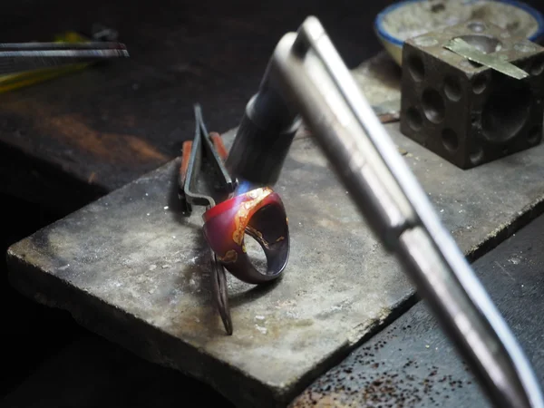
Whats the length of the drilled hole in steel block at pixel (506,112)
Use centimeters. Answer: 2.5
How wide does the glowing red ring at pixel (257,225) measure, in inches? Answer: 1.0
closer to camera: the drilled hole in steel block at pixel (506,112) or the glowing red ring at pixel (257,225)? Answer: glowing red ring
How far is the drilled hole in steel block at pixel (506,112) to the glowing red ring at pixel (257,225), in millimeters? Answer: 124
